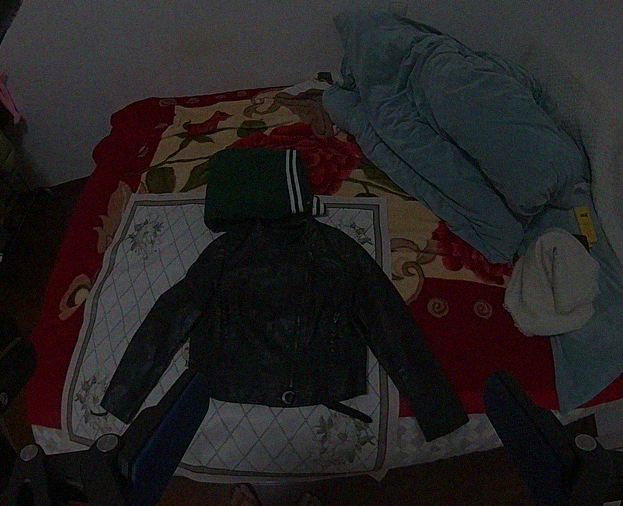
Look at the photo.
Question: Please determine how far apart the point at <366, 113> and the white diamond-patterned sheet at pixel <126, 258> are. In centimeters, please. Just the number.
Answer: 82.1

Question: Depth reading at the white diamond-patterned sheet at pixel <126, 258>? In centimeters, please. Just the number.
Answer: 74.5

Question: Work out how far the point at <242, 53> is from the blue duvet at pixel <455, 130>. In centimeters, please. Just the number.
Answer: 85.9

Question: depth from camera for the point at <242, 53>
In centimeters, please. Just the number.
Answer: 110.0

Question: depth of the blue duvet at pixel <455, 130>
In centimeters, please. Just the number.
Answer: 79.5

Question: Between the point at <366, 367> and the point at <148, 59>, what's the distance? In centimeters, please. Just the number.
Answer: 137.4

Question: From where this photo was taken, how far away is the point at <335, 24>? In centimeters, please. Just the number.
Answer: 100.3

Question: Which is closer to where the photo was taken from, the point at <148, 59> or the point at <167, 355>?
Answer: point at <167, 355>

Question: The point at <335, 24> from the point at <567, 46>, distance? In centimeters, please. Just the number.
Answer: 103.5

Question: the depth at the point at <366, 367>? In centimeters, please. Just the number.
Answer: 59.2

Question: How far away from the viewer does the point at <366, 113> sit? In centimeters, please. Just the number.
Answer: 97.9

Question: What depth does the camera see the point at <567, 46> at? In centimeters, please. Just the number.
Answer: 90.5

